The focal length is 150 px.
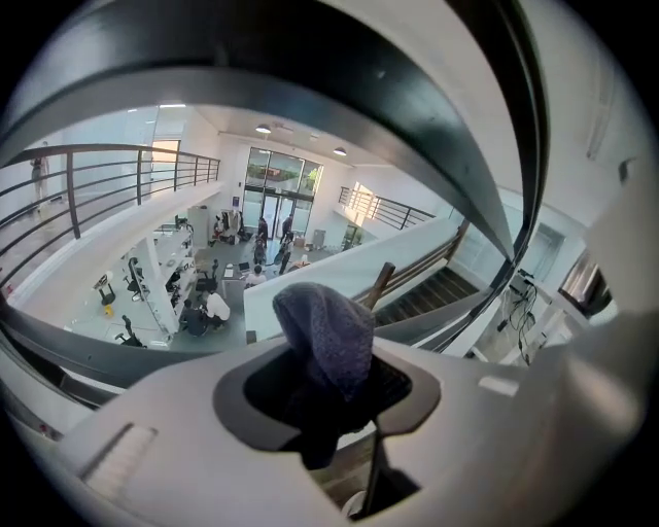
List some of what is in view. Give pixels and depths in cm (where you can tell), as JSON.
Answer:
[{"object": "handrail", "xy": [387, 213], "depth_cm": 449.4}, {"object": "grey-blue cloth", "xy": [324, 335]}]

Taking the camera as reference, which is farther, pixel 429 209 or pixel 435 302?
pixel 429 209

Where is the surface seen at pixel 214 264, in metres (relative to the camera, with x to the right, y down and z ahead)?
(-2.567, -0.001, 3.013)

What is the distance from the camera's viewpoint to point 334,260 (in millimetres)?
1776

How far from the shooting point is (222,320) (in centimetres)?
262.3

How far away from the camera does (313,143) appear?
5092mm

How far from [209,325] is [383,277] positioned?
348.7 centimetres

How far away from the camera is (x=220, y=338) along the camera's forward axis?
2.540m

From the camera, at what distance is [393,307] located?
258.4cm

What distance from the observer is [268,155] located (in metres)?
5.010

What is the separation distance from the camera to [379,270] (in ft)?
7.157

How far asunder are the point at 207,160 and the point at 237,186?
1.717 m

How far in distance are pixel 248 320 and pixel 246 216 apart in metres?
5.548

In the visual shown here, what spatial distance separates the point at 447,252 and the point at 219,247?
719.1 cm

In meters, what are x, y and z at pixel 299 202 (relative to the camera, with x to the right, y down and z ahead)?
(-1.326, -2.775, 6.561)

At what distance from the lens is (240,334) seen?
9.157 feet

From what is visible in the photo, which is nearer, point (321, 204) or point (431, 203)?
point (431, 203)

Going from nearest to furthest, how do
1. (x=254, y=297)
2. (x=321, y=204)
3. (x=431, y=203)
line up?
(x=254, y=297) < (x=431, y=203) < (x=321, y=204)
